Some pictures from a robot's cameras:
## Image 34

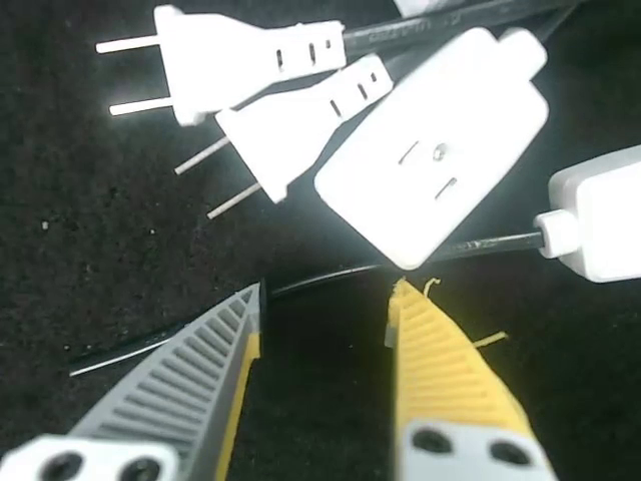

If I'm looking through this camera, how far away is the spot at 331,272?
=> approx. 12.4 cm
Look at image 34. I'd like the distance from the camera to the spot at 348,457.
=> approx. 14.0 cm
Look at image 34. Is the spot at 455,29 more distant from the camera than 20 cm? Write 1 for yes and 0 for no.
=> 0
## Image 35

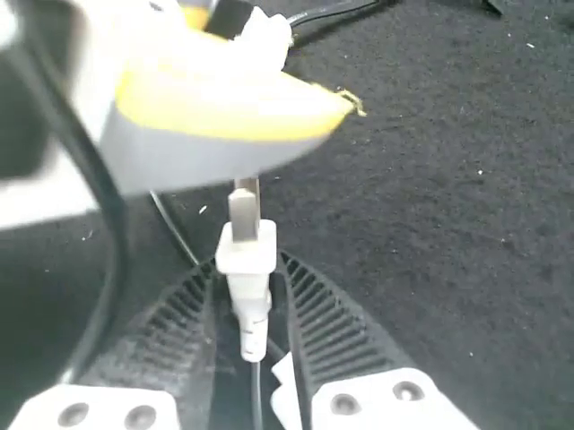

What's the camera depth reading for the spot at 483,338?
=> approx. 16.9 cm
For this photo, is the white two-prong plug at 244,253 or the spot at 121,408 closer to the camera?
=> the spot at 121,408
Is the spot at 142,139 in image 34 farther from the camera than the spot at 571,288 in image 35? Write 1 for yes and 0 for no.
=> 0
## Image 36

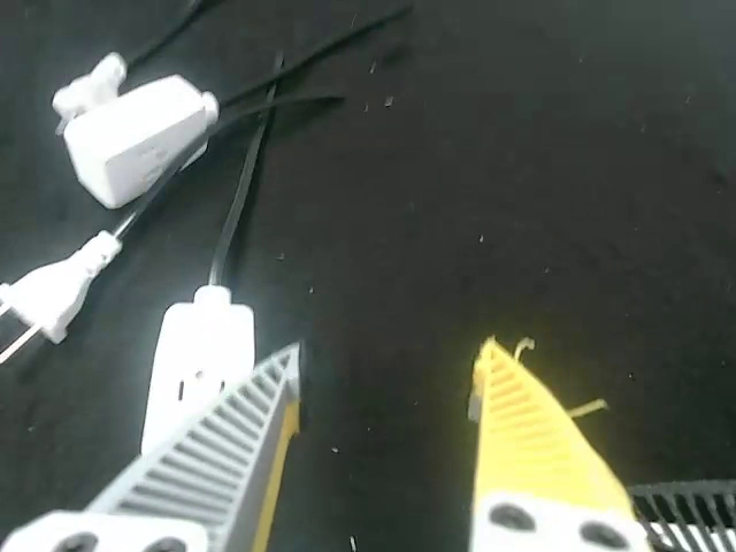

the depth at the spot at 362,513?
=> approx. 17.5 cm
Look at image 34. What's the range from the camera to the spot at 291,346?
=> approx. 13.1 cm
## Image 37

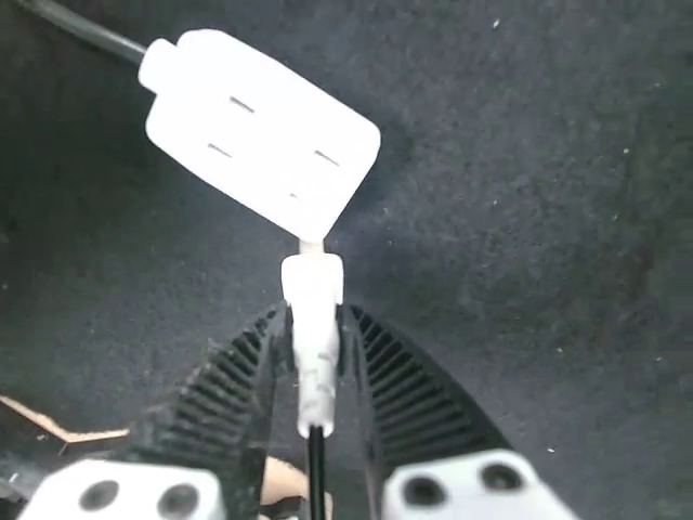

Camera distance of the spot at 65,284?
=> approx. 14.9 cm
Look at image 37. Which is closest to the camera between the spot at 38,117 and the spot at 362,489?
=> the spot at 38,117
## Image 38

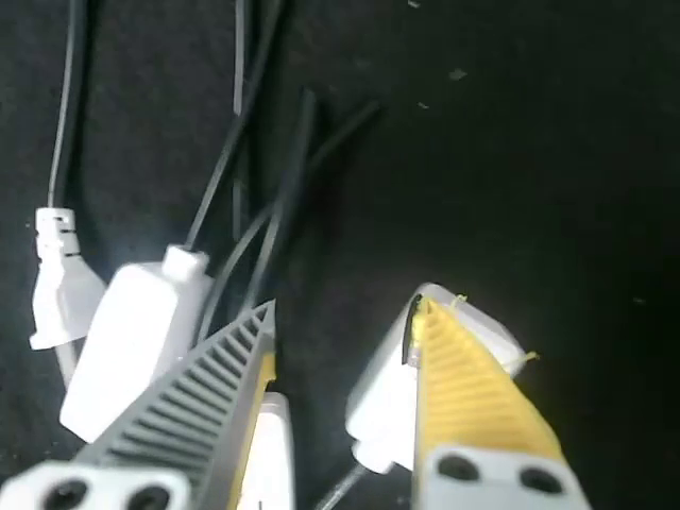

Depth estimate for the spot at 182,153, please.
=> approx. 13.9 cm
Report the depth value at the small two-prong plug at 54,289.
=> approx. 13.8 cm
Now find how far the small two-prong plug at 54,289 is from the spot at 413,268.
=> approx. 10.3 cm
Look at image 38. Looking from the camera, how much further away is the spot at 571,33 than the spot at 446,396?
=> approx. 3.6 cm
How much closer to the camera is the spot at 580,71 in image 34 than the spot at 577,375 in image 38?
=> 2.7 cm
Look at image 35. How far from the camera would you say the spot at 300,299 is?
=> approx. 10.3 cm
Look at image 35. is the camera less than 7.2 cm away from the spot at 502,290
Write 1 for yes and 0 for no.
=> 0
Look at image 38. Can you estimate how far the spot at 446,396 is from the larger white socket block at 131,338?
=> approx. 7.9 cm
